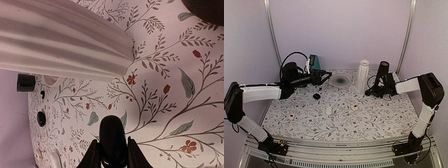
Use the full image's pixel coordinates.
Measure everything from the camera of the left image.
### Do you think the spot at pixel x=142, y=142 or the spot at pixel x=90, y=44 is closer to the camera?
the spot at pixel x=90, y=44

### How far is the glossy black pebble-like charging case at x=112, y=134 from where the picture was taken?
8.7 cm

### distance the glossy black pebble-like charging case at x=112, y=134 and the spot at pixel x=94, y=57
6.9 cm

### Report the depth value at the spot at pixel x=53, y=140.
31.0 cm

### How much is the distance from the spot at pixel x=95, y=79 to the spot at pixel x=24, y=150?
82.6 cm

